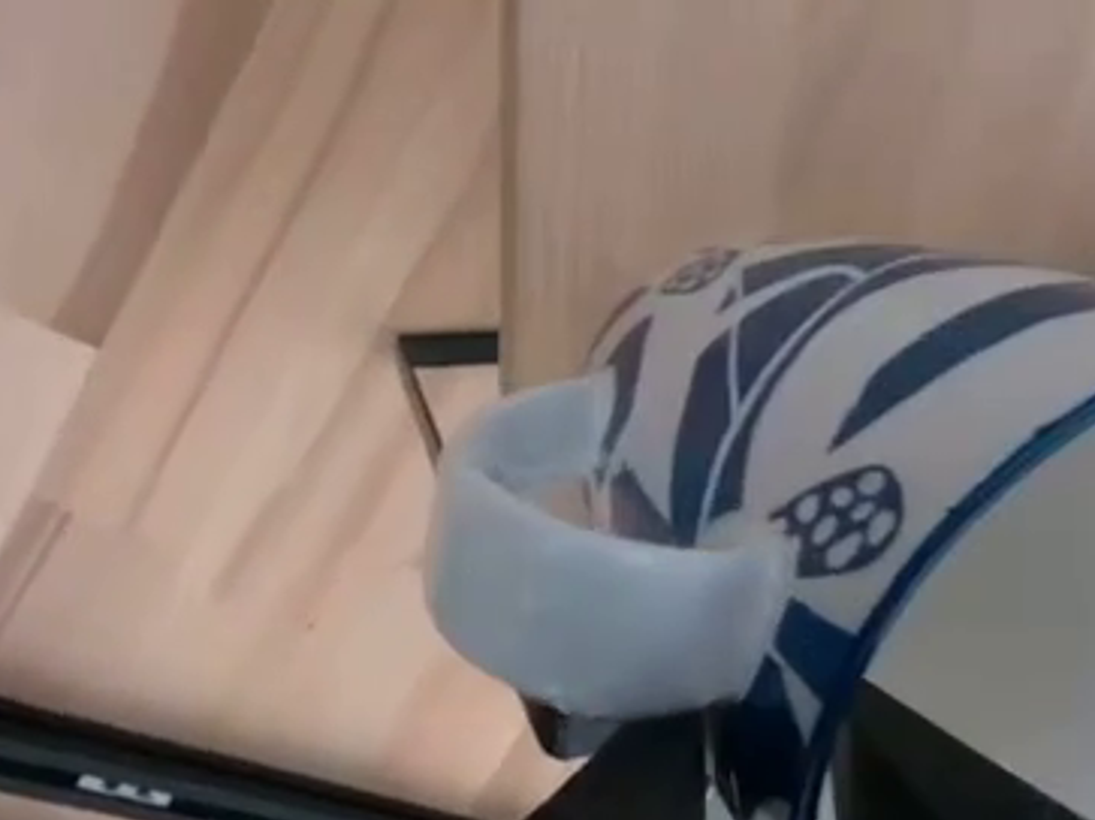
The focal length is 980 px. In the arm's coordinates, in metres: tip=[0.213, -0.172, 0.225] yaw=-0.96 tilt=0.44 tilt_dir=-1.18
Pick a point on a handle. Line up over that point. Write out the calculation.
Handle: pixel (586, 589)
Spot straight below the gripper: (398, 305)
Offset right in the image ~ -0.020 m (as if seen from straight overhead; perspective puts the point's pixel right of the landing spot)
Offset up in the image ~ 0.017 m (as if seen from straight overhead; perspective puts the point's pixel below the landing spot)
Image right, in the arm's axes = (cos(yaw), sin(yaw)) = (cos(-0.96), sin(-0.96)) = (0.574, -0.819)
Image up, in the arm's axes = (-sin(yaw), cos(yaw)) = (0.819, 0.574)
Move = offset right * image right + offset up * image up = -0.020 * (0.574, -0.819) + 0.017 * (0.819, 0.574) = (0.002, 0.026) m
New position = tip + move = (0.213, -0.172) + (0.002, 0.026) = (0.215, -0.146) m
Distance to move = sqrt(0.002**2 + 0.026**2) = 0.026 m
Lined up to begin with (within 0.02 m)? 0.026 >= 0.02, so no
